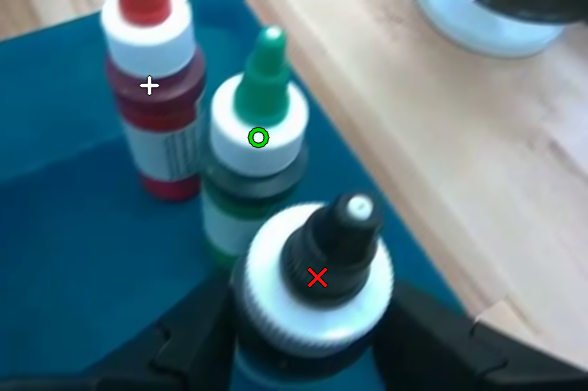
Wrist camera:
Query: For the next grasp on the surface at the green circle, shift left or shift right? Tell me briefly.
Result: Left, as far as I can tell.
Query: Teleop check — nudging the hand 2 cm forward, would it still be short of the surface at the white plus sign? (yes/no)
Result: Yes
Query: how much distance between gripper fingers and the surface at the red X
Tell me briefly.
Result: 3.5 cm, roughly.
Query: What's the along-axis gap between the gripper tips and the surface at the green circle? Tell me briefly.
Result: 1.5 cm along the approach axis.
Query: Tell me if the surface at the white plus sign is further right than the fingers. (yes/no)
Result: No
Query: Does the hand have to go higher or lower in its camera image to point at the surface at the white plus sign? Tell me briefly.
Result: Up in the wrist-cam view.
